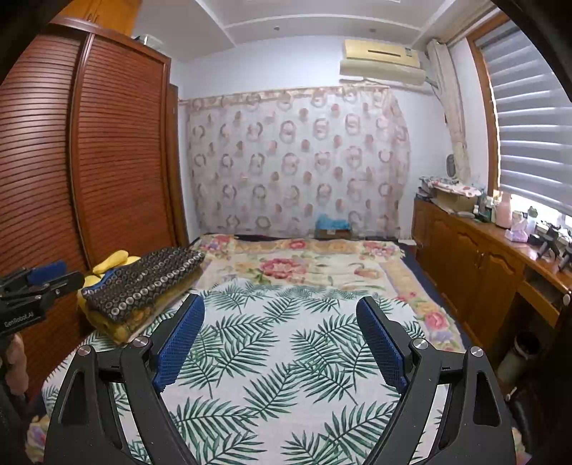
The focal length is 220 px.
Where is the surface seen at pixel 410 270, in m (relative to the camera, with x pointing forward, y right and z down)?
(1.071, 0.726, 0.190)

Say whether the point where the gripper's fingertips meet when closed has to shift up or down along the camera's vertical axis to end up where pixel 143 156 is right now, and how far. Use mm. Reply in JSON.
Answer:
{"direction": "up", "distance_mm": 503}

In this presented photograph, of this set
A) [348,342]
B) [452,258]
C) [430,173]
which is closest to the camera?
[348,342]

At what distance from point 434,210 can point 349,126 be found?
43.29 inches

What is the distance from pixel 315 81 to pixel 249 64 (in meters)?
0.721

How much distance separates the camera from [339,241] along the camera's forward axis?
1.489m

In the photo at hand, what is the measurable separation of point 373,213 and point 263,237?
1146 millimetres

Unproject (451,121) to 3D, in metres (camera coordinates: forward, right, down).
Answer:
(1.371, 1.594, -1.080)

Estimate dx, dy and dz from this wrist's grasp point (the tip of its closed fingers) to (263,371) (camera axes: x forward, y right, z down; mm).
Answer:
(163, -28, 169)

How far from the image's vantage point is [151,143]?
108.0cm

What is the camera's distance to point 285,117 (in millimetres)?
1900

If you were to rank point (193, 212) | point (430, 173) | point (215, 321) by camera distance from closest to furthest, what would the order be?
1. point (215, 321)
2. point (430, 173)
3. point (193, 212)

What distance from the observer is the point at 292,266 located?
1.228 m

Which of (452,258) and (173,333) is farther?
(452,258)

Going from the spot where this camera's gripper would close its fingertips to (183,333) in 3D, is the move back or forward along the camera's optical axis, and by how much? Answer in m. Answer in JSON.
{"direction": "back", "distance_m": 0.041}

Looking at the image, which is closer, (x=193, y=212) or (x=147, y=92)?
(x=147, y=92)

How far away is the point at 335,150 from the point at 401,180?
717 millimetres

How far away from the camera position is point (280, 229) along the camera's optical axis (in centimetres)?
225.4

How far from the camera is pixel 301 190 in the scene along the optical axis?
2111 mm

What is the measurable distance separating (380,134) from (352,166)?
0.438m

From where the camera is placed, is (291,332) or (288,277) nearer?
(291,332)

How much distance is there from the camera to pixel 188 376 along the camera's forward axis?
10.65 inches

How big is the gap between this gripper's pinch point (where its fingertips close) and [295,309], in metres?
0.331

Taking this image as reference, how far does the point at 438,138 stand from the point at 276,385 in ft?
8.197

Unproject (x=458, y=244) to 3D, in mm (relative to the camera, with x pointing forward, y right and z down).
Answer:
(1197, 1266, 56)

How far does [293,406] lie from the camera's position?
0.749 ft

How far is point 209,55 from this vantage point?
1751mm
